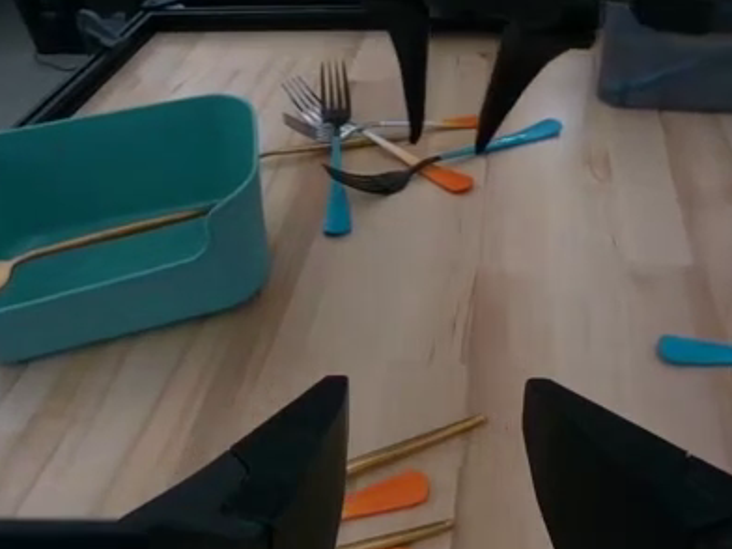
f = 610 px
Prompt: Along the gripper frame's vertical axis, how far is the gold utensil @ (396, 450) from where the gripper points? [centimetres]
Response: Go 11 cm down.

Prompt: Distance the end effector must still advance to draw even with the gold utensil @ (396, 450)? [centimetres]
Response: 15 cm along the approach axis.

